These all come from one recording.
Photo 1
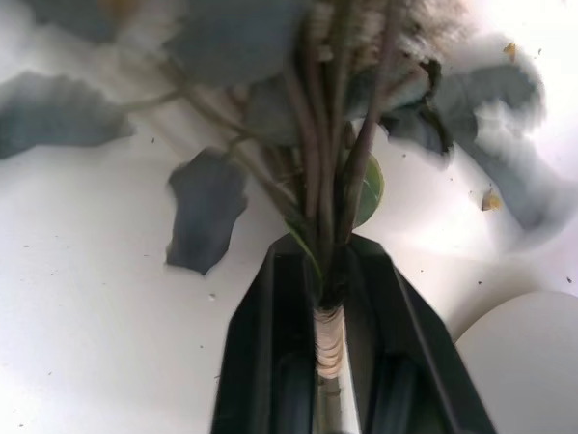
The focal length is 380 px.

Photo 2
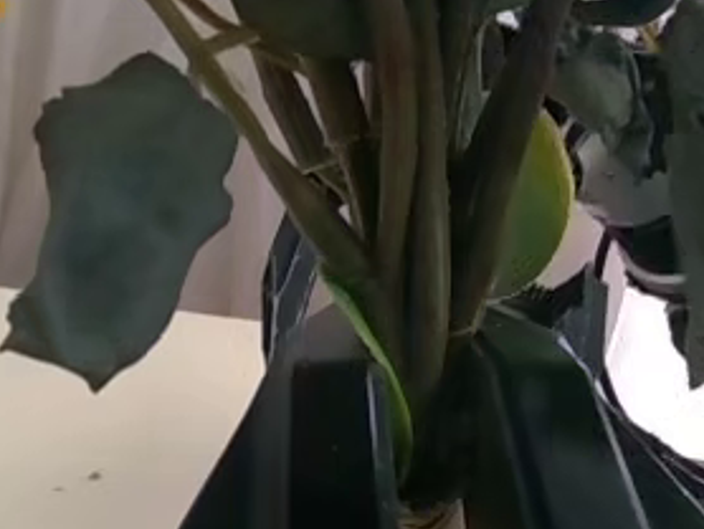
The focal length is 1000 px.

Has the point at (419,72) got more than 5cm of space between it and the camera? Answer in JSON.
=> {"answer": true}
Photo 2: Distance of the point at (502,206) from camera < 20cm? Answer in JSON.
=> {"answer": true}
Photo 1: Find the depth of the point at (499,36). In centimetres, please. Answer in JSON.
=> {"answer_cm": 11.3}
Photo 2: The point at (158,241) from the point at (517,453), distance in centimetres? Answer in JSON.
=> {"answer_cm": 3.7}
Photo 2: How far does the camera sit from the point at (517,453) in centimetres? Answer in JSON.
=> {"answer_cm": 7.0}
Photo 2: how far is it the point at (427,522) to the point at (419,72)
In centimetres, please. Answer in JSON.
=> {"answer_cm": 4.0}
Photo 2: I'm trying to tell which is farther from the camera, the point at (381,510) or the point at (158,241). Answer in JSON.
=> {"answer": "point at (158,241)"}
